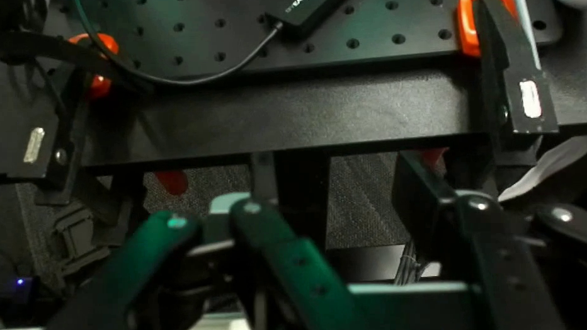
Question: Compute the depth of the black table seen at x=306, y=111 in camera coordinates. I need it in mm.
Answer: 266 mm

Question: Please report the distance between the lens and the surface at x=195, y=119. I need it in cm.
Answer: 26.7 cm

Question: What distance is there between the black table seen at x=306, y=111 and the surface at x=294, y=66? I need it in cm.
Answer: 2.6 cm

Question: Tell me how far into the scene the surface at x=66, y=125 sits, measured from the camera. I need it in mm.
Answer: 221 mm

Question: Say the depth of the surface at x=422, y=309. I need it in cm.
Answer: 9.0 cm

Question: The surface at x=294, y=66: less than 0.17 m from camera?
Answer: nope

